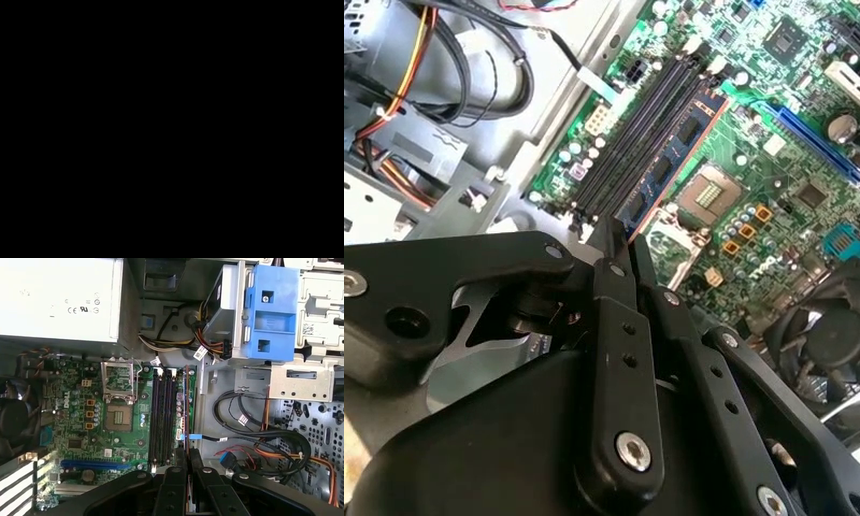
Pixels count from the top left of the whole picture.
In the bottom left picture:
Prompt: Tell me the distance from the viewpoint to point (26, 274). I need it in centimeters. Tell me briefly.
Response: Point (26, 274) lies at roughly 19.0 centimeters from the camera.

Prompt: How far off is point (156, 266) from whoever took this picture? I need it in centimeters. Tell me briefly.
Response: The camera is separated from point (156, 266) by 19.3 centimeters.

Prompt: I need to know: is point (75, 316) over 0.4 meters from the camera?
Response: No

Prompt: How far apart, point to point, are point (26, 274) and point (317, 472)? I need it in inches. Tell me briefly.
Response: distance from point (26, 274) to point (317, 472) is roughly 15.1 inches

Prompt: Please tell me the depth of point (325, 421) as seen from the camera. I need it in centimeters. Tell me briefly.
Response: From the lens, point (325, 421) is about 25.9 centimeters away.

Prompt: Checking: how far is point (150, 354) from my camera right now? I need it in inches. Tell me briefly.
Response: The camera sees point (150, 354) at a depth of 13.6 inches.

